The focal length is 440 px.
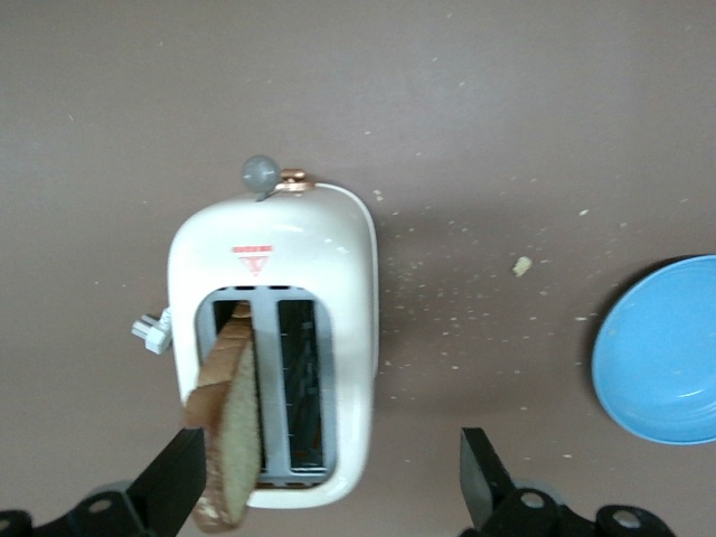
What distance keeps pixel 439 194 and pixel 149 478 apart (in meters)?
0.345

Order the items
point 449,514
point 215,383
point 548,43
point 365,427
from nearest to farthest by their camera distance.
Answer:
1. point 215,383
2. point 365,427
3. point 548,43
4. point 449,514

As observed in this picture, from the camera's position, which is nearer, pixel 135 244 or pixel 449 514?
pixel 135 244

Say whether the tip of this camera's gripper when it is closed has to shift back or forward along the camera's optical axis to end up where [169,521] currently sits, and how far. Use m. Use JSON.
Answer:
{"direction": "back", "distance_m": 0.041}

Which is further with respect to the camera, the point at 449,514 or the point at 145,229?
the point at 449,514

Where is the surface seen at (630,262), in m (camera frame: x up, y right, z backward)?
(0.011, 0.260, -0.416)

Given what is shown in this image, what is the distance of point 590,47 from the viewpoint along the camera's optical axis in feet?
1.218

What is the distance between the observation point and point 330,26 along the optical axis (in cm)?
37.5

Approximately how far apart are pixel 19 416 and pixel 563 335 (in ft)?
1.976

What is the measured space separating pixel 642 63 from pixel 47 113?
53.9cm

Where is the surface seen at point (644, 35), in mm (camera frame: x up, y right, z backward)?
(204, 242, -367)

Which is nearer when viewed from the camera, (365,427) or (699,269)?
(365,427)

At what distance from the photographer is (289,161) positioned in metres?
0.405

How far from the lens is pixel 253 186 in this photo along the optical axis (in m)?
0.273

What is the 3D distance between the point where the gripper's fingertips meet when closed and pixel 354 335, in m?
0.114

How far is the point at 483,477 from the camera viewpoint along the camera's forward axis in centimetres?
11.7

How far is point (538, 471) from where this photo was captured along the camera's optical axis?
47.9 cm

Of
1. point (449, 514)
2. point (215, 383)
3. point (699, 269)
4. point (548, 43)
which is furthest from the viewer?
point (449, 514)

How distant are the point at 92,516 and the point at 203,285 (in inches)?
7.04

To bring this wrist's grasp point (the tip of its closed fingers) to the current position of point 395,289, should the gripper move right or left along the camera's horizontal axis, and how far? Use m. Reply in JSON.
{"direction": "right", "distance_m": 0.044}

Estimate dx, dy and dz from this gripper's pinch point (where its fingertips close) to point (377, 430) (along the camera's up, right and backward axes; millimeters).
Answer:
(-109, 27, -310)

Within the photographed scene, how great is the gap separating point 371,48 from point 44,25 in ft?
0.957

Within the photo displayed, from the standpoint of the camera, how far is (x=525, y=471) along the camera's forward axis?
480 mm

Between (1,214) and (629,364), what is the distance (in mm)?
647

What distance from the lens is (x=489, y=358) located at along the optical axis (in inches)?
17.60

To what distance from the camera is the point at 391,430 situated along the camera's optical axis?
47.3cm

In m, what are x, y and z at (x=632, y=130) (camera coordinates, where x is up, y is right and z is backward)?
(0.129, 0.244, -0.387)
